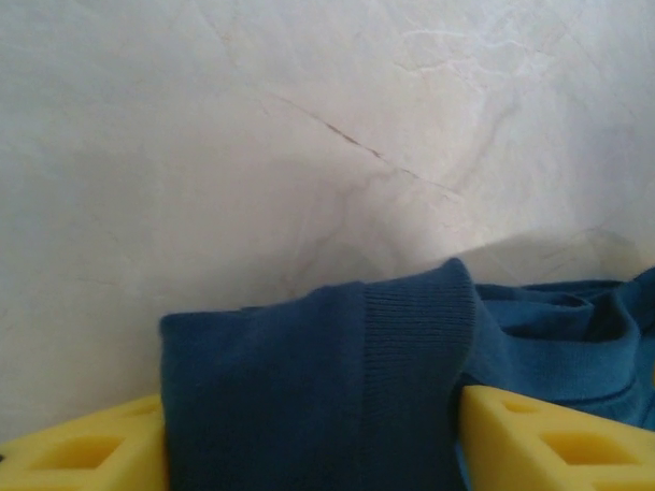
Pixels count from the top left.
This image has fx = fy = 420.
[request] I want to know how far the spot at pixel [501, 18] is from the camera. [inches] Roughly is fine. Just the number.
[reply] 5
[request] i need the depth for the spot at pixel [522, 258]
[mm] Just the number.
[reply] 146
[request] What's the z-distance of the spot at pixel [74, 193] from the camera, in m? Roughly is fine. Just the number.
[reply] 0.08
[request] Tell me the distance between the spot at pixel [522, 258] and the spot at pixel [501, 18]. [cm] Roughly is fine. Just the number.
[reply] 8
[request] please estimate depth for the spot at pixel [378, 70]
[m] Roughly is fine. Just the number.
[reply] 0.11
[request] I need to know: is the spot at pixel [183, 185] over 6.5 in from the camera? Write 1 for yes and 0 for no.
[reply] 0
